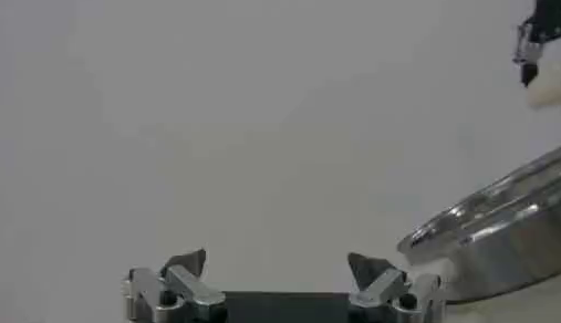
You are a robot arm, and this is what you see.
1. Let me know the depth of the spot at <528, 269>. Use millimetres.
about 346 millimetres
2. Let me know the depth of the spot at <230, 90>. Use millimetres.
about 712 millimetres
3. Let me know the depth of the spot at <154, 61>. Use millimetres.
about 705 millimetres
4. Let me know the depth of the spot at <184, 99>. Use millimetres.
about 700 millimetres
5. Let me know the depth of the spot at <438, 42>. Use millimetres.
about 784 millimetres
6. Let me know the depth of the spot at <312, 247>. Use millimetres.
about 676 millimetres
